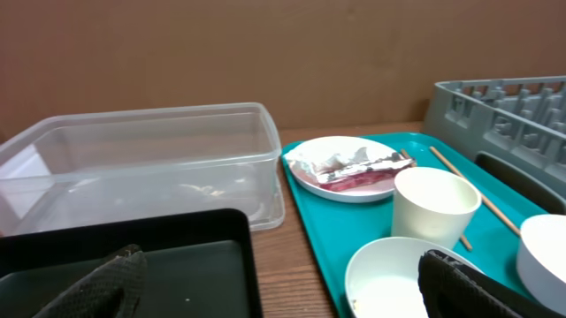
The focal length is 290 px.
[request] What's the forward offset of the black tray at pixel (195,244) from the fingertips along the tool axis? Reply in plain English.
[reply] Looks like 0.181m.
[request] Could you tell me how far to the left or right the black tray at pixel (195,244) is from the fingers? Reply in plain English.
[reply] 0.100m to the left, more or less.
